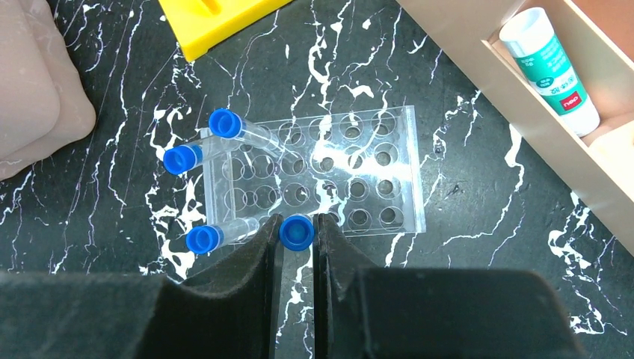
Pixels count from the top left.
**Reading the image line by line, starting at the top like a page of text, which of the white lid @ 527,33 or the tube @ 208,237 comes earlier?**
the white lid

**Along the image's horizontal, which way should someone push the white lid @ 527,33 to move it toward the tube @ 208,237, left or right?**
left

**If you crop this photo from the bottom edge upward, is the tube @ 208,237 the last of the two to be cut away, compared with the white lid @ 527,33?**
no

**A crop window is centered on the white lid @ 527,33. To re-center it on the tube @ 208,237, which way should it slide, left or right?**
left

